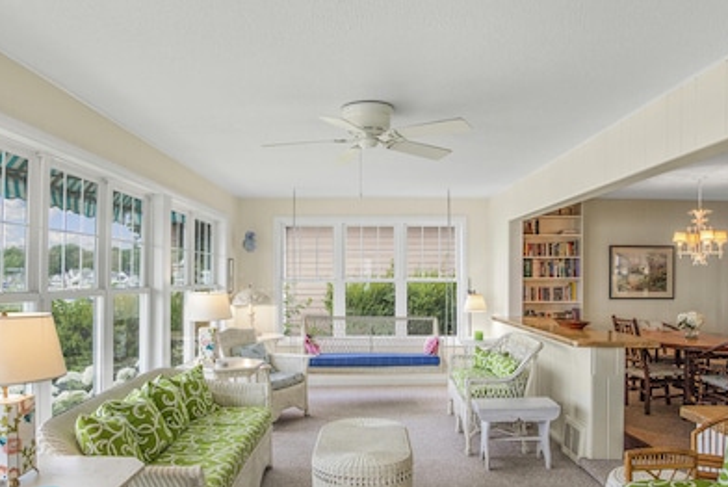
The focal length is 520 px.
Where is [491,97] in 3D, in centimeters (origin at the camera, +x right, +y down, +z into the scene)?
(77, -87, 318)

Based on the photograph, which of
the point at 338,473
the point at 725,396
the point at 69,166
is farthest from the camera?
the point at 725,396

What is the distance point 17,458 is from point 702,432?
9.73 feet

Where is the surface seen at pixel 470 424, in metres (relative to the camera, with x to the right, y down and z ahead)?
(0.90, 1.53, 4.25)

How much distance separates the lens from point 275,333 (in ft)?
23.2

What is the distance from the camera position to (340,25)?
7.47 ft

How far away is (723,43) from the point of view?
94.8 inches

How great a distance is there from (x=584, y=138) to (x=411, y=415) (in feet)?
10.3

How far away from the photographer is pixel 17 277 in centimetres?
281

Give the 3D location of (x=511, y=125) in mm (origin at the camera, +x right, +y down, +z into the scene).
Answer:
(1052, -826, 3746)

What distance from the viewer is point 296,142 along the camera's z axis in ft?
13.6

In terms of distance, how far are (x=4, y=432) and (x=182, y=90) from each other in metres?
2.02

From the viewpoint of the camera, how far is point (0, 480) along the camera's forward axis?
1.81 m

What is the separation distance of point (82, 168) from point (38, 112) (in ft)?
2.12

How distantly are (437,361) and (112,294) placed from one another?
3859 mm

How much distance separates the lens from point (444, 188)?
252 inches

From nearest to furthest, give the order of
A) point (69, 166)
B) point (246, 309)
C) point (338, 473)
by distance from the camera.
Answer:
point (338, 473) → point (69, 166) → point (246, 309)

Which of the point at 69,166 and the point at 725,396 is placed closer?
the point at 69,166

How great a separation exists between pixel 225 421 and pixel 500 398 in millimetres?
2172

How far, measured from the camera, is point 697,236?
5864mm

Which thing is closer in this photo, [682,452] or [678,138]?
[682,452]

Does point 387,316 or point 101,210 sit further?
point 387,316

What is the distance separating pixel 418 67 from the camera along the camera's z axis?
8.96ft
